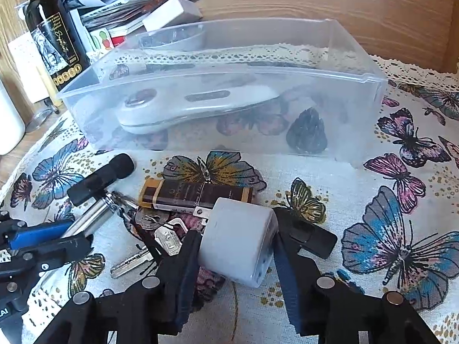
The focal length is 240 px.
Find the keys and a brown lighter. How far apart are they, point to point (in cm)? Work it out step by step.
Keys: at (159, 234), depth ≈ 14.3 cm
Brown lighter: at (196, 193), depth ≈ 15.1 cm
Gap in the image plane ≈ 3.5 cm
Depth gap = 15.1 − 14.3 = 0.8 cm
Straight-line distance = √(gap in the image plane² + depth gap²) = √(3.5² + 0.8²) = 3.6 cm
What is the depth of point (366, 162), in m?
0.164
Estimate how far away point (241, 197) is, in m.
0.146
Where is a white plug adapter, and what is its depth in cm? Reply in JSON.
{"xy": [240, 241], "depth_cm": 10.0}
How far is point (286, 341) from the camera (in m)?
0.096
